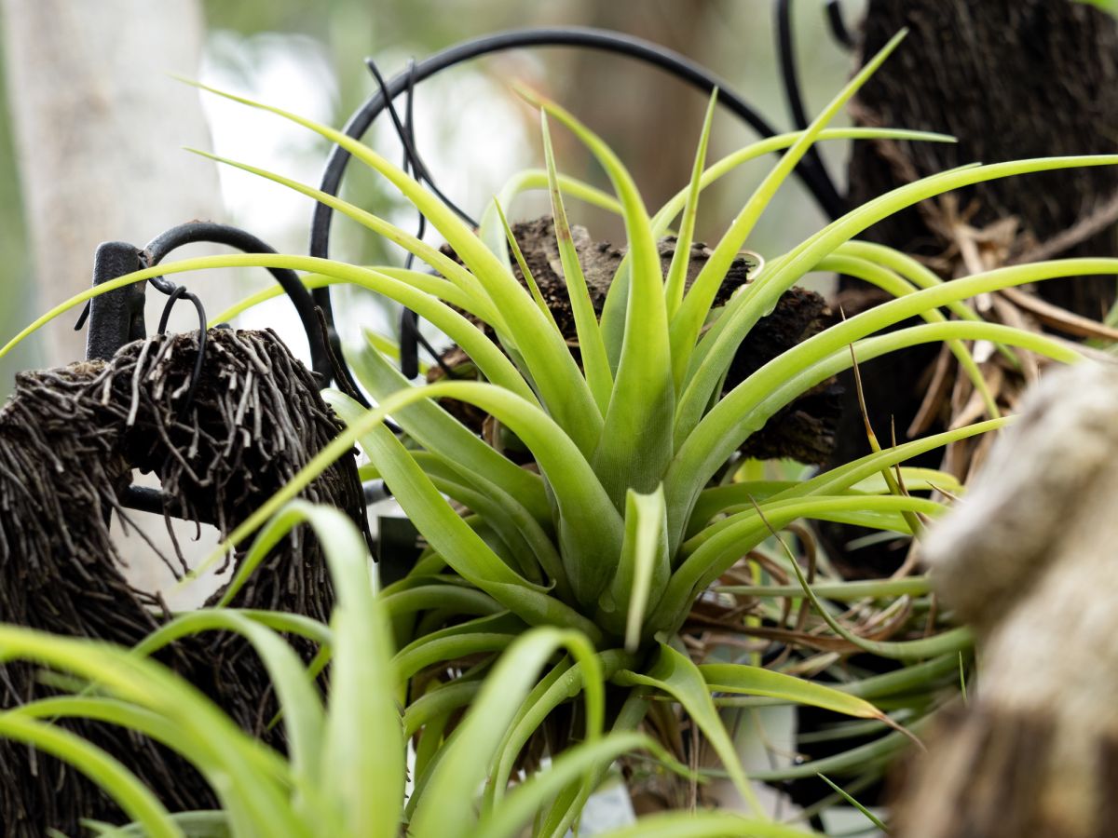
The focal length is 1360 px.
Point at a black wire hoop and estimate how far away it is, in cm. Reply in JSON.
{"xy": [542, 40], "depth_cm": 54.4}
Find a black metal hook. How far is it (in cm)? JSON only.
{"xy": [245, 246], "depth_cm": 42.7}
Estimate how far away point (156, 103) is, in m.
0.715
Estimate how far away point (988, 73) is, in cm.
59.3
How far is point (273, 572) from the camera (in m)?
0.363
